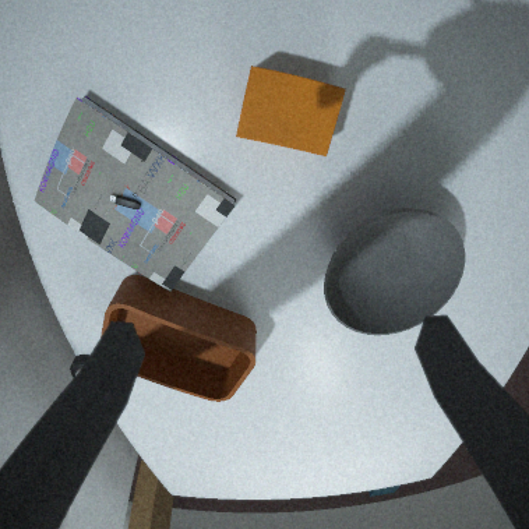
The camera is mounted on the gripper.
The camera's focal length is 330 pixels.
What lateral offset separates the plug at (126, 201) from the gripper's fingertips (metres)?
Left by 0.16 metres.
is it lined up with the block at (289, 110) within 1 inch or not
No.
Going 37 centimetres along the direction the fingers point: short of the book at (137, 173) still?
No.
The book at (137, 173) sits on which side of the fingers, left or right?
Left.
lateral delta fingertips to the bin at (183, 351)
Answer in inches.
Left by 6 inches.
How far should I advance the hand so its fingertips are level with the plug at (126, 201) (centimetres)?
23 centimetres.
